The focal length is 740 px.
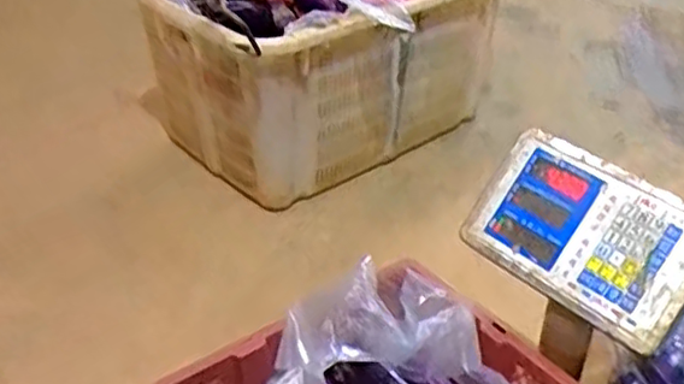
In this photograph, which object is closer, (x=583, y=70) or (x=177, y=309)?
(x=177, y=309)

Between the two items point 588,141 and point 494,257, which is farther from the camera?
point 588,141

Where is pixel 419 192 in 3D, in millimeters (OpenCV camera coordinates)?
(145, 0, 1363)

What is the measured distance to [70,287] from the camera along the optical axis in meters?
1.14

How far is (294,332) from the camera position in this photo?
625mm

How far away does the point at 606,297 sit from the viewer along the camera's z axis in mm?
688

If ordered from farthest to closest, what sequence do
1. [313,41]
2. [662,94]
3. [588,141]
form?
1. [662,94]
2. [588,141]
3. [313,41]

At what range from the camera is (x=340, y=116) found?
50.39 inches

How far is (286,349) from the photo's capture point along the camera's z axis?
2.060 ft

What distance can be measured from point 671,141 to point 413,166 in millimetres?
578

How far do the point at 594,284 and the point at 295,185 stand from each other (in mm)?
750

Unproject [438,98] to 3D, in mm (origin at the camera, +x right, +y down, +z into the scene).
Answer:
(191, -185, 1433)

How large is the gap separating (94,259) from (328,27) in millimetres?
535

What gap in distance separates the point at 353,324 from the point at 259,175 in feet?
2.59

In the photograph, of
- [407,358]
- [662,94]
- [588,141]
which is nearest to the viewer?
[407,358]

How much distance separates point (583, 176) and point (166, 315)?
0.68 m

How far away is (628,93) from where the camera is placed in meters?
1.73

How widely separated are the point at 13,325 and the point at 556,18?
1601 millimetres

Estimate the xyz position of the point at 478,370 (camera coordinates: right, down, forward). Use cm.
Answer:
(13.0, 16.9, 70.0)

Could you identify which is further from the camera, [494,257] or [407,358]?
[494,257]

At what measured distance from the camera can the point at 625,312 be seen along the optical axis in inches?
26.64

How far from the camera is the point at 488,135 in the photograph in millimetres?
1489

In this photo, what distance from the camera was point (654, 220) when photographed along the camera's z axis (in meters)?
0.69
